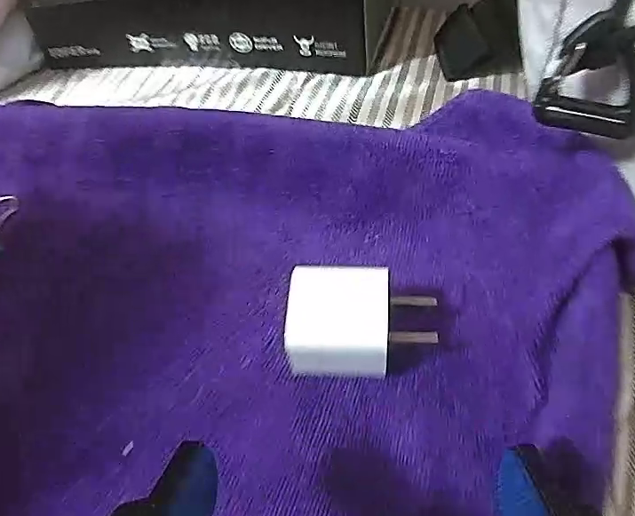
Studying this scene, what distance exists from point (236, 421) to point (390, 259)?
74mm

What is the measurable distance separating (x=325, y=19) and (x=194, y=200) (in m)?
0.110

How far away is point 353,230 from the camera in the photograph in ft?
0.635

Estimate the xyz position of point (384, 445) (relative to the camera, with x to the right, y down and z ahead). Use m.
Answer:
(0.019, 0.054, 0.150)

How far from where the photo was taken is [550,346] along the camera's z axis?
0.493 ft

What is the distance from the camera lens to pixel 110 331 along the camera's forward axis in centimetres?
18.6

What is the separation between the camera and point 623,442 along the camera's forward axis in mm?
146

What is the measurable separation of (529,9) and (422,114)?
9.0 cm

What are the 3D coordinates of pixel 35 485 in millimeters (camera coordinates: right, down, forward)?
(-96, 73, 153)

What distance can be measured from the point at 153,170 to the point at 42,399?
0.099 m

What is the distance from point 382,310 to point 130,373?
8.9cm

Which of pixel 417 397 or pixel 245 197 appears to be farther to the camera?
pixel 245 197

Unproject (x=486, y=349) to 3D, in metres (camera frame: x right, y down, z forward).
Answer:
(0.052, 0.028, 0.162)

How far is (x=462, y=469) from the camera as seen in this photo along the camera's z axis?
14.2 centimetres

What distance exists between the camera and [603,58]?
0.126 m

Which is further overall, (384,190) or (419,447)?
(384,190)

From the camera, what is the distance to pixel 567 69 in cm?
13.3

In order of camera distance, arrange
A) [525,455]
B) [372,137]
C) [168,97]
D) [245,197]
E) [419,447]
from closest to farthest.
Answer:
1. [525,455]
2. [419,447]
3. [372,137]
4. [245,197]
5. [168,97]

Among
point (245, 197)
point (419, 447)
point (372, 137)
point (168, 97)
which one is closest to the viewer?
point (419, 447)

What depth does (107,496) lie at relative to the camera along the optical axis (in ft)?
0.491

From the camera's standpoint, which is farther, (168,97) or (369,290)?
(168,97)

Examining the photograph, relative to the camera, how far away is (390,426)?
154 mm
